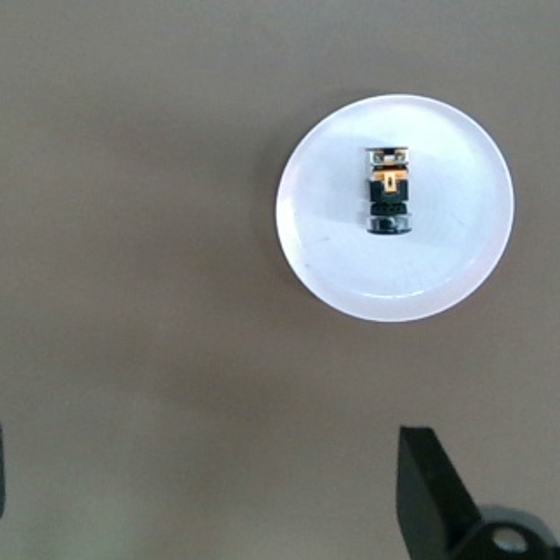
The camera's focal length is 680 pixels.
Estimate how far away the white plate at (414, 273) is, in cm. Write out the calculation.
Real size ≈ 18.5 cm
Edges: (277, 208), (512, 208)
Apparent size = 512 - 277 = 235 px
Distance = focal length · real size / apparent size = 680 · 18.5 / 235 = 53.5 cm
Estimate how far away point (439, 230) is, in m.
0.546
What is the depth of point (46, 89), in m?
0.542
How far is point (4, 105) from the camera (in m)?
0.547
